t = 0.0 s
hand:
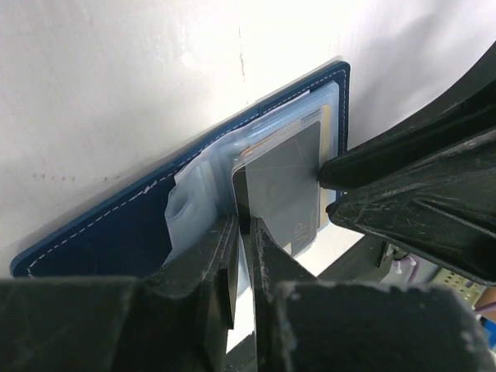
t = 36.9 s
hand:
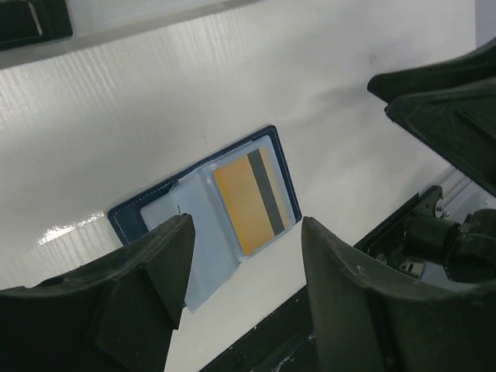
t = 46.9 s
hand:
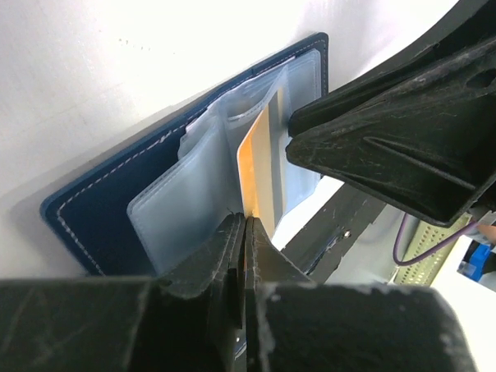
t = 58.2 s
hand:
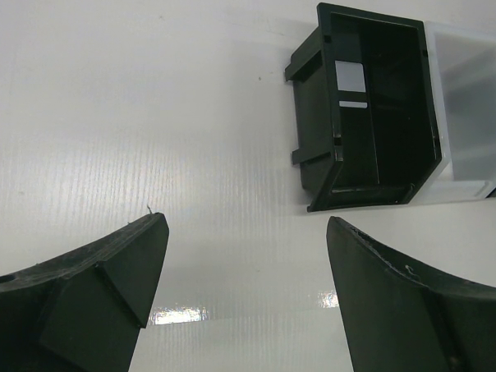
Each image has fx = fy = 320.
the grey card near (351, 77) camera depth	33.8cm
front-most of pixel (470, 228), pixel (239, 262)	pixel (239, 262)
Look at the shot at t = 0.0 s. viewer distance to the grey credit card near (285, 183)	15.9cm
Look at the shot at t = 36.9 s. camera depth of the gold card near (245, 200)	28.1cm
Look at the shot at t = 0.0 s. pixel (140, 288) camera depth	4.0cm
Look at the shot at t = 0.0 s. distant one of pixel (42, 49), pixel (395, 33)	pixel (395, 33)
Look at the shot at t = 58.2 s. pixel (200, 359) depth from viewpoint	28.4cm
